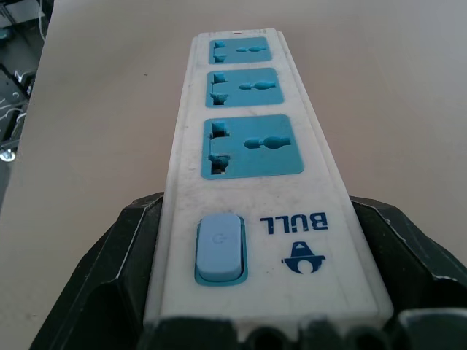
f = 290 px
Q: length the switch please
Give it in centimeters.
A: 1.7 cm
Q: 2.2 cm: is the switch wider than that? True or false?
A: false
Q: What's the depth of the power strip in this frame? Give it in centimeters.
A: 7.2 cm
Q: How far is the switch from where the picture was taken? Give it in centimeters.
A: 6.7 cm
